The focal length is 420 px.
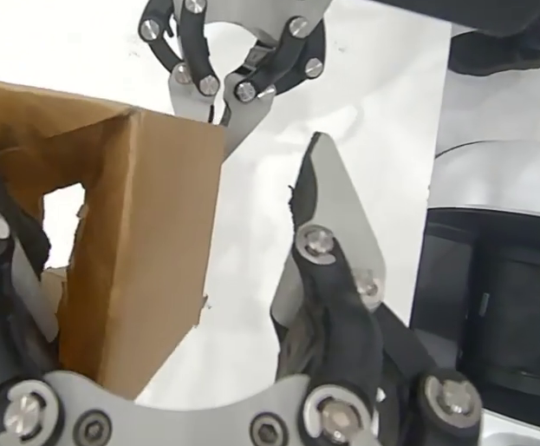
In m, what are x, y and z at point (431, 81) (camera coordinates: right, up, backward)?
(0.143, 0.125, -0.385)

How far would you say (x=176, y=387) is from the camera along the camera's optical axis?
0.340 meters

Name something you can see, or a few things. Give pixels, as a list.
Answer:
- carton (151, 229)

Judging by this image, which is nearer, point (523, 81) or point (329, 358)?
point (329, 358)

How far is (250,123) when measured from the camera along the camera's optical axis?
0.635 feet

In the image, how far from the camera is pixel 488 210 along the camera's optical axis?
0.705 m

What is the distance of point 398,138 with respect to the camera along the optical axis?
0.378m

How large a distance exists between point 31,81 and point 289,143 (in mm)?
251

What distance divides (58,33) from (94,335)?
369 mm

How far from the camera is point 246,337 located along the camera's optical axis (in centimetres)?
35.0

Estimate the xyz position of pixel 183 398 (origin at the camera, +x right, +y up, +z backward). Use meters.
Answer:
(-0.067, -0.135, -0.340)

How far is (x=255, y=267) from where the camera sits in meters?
0.356

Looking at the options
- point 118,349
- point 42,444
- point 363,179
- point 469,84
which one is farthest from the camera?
point 469,84

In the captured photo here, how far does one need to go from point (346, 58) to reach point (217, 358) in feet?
0.918

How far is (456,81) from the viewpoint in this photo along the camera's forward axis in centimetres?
108.2

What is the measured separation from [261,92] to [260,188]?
183 millimetres

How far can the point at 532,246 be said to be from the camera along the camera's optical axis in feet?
2.542

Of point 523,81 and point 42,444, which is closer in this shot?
point 42,444
